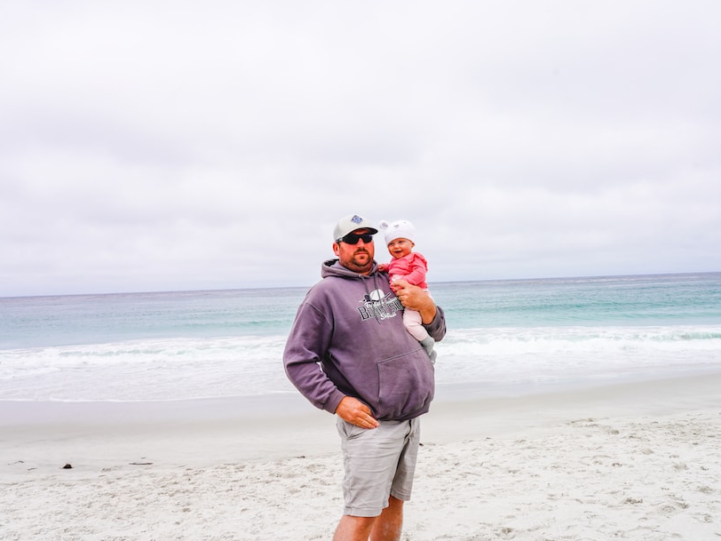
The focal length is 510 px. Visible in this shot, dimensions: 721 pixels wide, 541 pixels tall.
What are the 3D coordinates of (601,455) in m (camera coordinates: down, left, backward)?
(1.95, -2.54, -5.24)

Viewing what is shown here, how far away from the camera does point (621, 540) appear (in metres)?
3.35

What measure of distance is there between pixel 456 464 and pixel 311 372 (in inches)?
136

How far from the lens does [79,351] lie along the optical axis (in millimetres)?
18888

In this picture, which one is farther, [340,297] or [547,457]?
[547,457]

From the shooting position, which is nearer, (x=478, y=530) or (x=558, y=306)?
(x=478, y=530)

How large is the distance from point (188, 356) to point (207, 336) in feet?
23.8

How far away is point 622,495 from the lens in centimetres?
413

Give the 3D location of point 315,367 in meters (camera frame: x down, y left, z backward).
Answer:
(0.48, 0.22, -2.52)

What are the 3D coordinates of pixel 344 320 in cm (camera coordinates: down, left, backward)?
(26, 8, -261)

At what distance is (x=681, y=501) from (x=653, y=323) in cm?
2044

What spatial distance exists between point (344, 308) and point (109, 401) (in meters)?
9.00

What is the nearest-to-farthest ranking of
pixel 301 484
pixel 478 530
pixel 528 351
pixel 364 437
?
1. pixel 364 437
2. pixel 478 530
3. pixel 301 484
4. pixel 528 351

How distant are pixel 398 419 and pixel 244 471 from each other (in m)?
3.53

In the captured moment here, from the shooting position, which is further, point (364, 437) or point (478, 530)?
point (478, 530)

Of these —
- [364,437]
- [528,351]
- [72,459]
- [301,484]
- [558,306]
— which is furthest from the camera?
[558,306]

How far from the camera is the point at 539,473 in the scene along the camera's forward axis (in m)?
4.84

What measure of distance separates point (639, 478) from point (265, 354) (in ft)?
43.6

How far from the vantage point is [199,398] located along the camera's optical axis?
32.8ft

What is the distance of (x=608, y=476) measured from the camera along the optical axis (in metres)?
4.60

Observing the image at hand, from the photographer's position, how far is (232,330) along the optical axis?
26093 millimetres

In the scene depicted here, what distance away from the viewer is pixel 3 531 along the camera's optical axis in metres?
4.17

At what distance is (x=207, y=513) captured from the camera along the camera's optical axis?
436 cm
